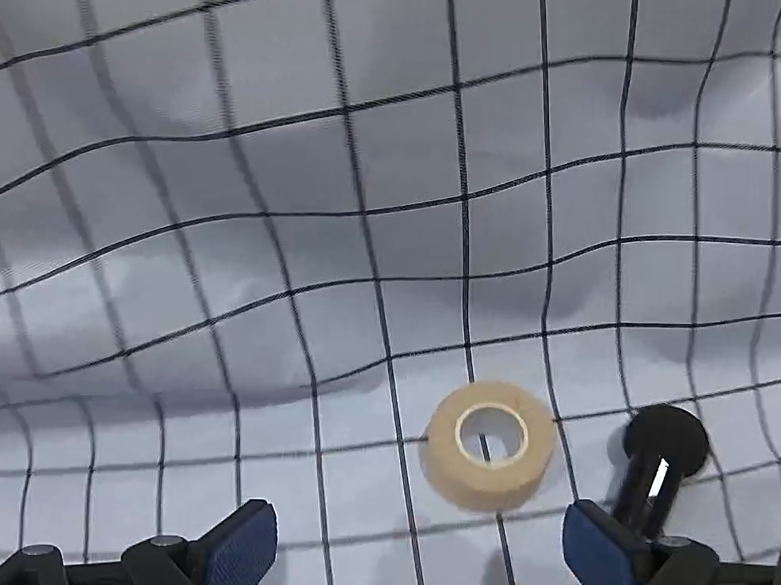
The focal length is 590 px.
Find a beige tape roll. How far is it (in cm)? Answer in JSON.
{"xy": [478, 484], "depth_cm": 21.2}
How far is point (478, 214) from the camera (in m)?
0.207
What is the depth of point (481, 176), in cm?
19.5
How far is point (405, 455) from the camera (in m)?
0.242
